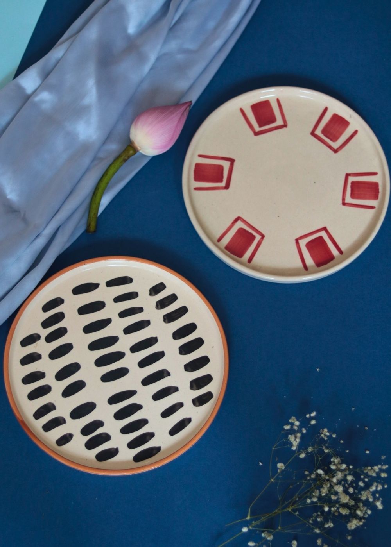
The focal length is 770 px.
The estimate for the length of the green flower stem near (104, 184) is 113 mm.
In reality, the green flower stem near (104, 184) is 10 mm wide.
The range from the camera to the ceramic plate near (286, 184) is 928 mm.
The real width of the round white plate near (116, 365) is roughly 251 mm.
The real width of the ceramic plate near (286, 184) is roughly 247 mm.
